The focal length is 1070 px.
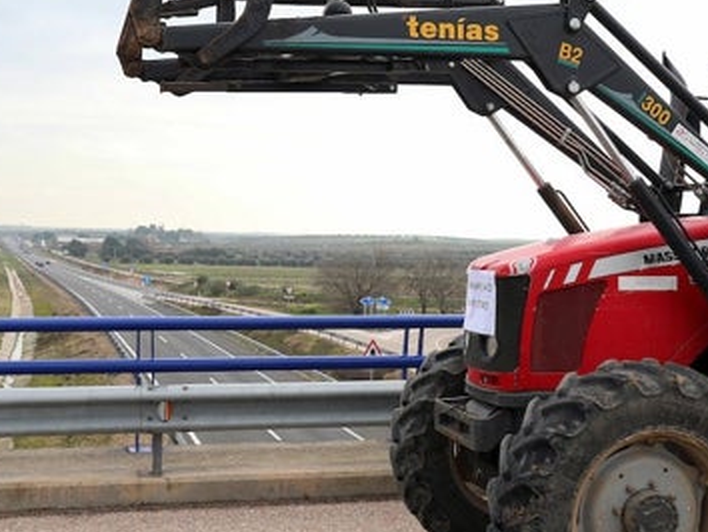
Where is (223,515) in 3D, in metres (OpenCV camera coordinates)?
(-0.79, 1.51, 6.37)

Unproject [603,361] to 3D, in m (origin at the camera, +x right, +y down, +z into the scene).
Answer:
(1.09, 0.42, 4.83)

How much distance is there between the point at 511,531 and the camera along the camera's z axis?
4.22m

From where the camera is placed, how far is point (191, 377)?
26321 mm

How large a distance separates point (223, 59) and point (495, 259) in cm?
170

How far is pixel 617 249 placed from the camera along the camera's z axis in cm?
485

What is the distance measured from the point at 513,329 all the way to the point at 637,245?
66cm

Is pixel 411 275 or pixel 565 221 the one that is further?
pixel 411 275

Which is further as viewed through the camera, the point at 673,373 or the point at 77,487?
the point at 77,487

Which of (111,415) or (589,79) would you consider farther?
(111,415)

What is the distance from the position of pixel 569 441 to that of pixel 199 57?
7.20ft

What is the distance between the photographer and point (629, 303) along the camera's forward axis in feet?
16.0

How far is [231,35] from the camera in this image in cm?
448

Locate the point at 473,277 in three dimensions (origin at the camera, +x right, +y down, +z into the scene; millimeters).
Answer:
(565, 54, 5218)

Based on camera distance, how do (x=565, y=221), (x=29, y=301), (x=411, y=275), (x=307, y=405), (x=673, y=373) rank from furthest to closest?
(x=29, y=301)
(x=411, y=275)
(x=307, y=405)
(x=565, y=221)
(x=673, y=373)

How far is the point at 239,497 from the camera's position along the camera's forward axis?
6670mm

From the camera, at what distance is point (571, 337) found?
483 cm

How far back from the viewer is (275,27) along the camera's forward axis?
14.8 ft

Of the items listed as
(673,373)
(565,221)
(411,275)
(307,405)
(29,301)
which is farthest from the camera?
(29,301)

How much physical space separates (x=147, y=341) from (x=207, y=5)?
3.30 m

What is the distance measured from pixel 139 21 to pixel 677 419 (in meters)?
2.76

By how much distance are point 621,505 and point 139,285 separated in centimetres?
3128

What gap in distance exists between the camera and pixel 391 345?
10.6m
